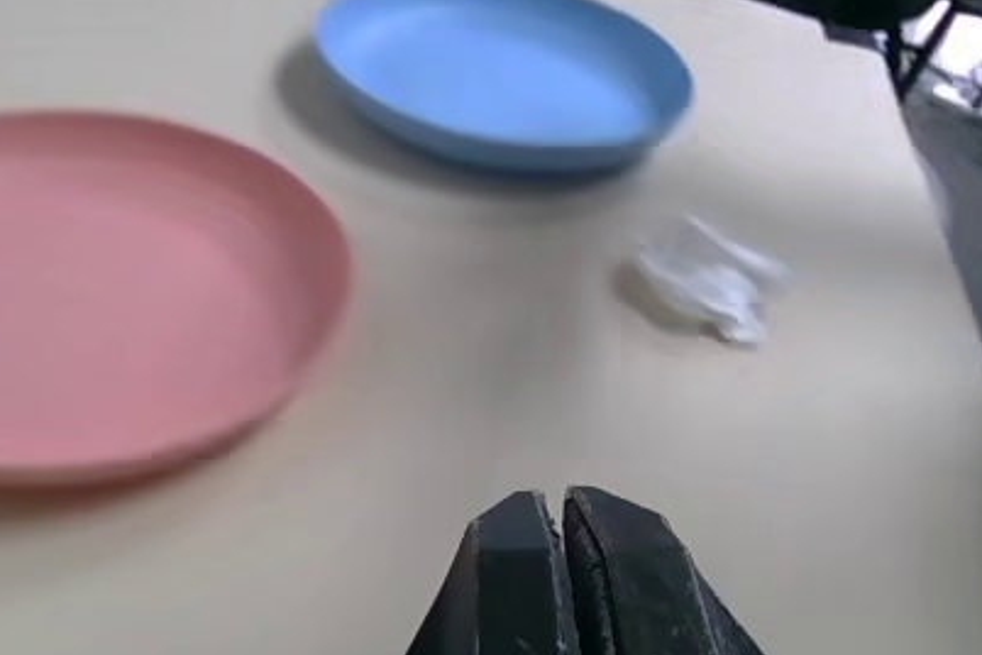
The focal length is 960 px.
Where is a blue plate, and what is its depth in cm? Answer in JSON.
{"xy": [499, 72], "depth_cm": 49.9}
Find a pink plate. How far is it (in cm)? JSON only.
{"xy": [59, 296], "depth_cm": 32.9}
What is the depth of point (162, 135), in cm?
38.2
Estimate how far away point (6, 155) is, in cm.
37.1
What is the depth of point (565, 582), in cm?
7.8
